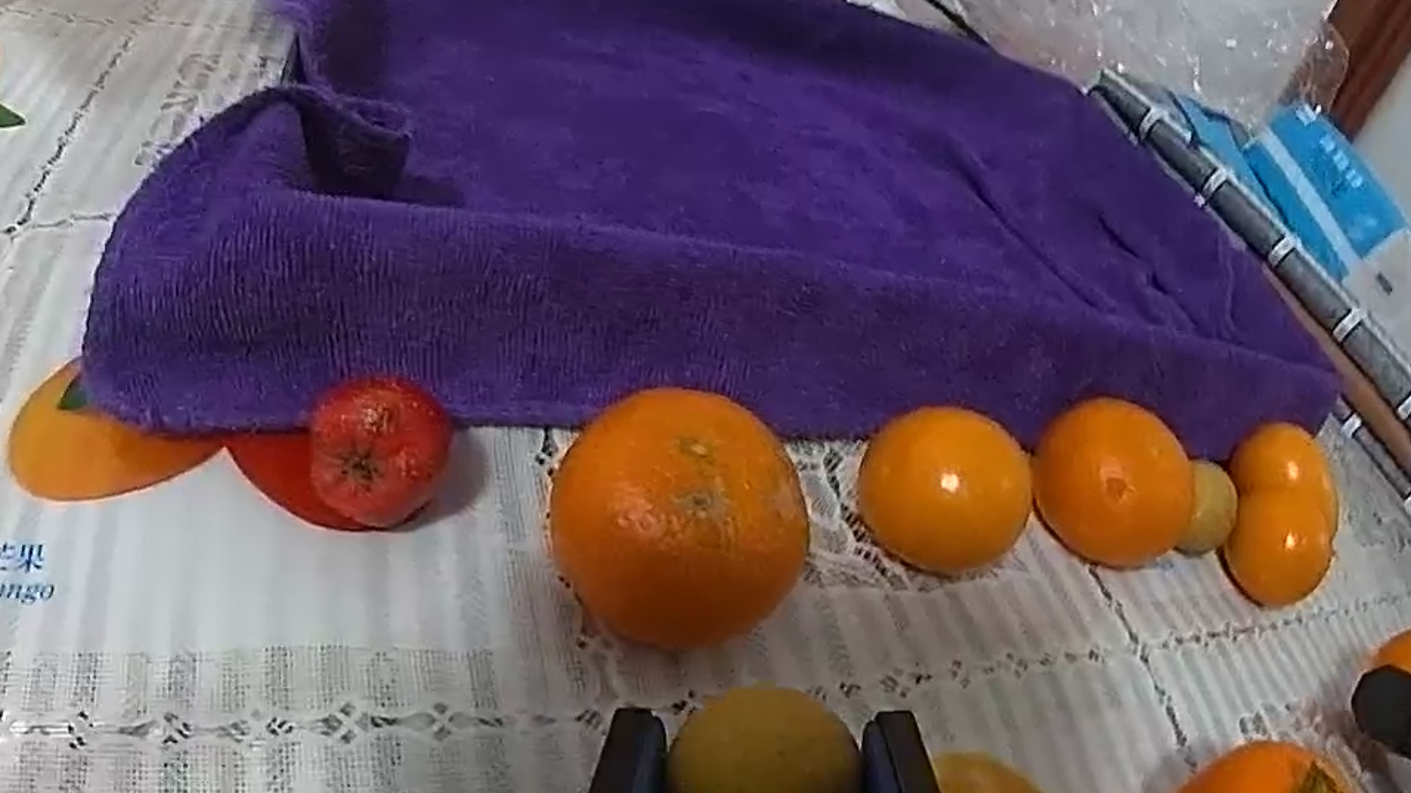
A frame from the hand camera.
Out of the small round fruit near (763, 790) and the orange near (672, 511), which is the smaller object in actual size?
the small round fruit
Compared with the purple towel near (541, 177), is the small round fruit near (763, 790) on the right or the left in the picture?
right
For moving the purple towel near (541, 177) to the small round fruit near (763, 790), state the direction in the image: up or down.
down
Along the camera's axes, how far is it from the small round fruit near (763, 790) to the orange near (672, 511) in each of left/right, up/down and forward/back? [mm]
13 mm to the left, then 33 mm up, then 24 mm forward
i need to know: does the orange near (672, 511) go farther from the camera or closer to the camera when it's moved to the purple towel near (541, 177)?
farther
